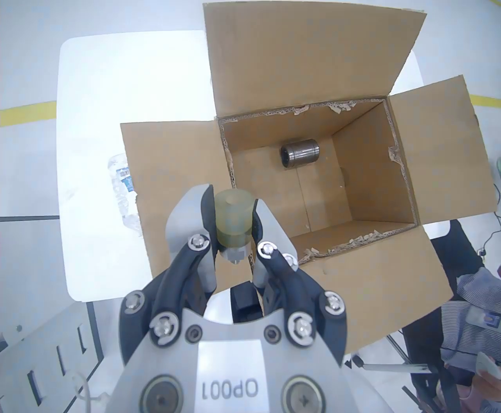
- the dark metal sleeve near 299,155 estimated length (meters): 0.083
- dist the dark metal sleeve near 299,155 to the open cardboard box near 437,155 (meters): 0.227
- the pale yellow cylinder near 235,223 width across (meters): 0.022
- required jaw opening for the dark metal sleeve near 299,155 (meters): 0.051
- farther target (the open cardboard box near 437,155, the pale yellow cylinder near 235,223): open cardboard box
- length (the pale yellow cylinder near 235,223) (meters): 0.037
